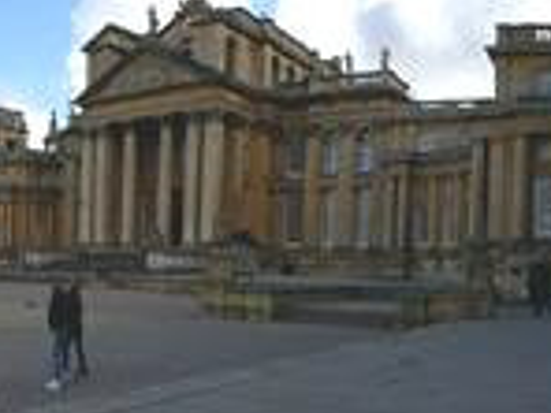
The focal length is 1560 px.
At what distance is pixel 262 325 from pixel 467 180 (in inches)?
1349

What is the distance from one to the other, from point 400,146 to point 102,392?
57.3m

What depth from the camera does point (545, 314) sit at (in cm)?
3553

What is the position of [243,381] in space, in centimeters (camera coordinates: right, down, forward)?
(-31, 170, 1517)

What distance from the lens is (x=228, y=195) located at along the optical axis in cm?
7797

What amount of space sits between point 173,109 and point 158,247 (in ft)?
23.4

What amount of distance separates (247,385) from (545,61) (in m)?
47.5

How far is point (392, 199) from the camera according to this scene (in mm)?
70159

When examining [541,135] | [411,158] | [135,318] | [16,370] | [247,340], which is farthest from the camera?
[411,158]

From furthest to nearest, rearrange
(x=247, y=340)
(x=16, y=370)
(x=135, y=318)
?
1. (x=135, y=318)
2. (x=247, y=340)
3. (x=16, y=370)

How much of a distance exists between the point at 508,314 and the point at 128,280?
31604mm

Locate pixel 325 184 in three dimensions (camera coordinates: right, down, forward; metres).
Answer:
(2.50, -1.11, 77.92)

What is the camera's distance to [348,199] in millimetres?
75318

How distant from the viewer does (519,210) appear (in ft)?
173

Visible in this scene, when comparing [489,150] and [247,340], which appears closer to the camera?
[247,340]

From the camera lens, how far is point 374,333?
29772 mm

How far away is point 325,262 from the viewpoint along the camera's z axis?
7376 cm

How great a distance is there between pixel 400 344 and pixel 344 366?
462 cm

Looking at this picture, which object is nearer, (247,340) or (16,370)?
(16,370)

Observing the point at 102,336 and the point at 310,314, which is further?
the point at 310,314

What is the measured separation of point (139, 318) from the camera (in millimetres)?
34473

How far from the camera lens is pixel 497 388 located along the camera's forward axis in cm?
1514

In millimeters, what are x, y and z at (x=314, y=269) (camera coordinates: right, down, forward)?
(1853, 3007, 74377)
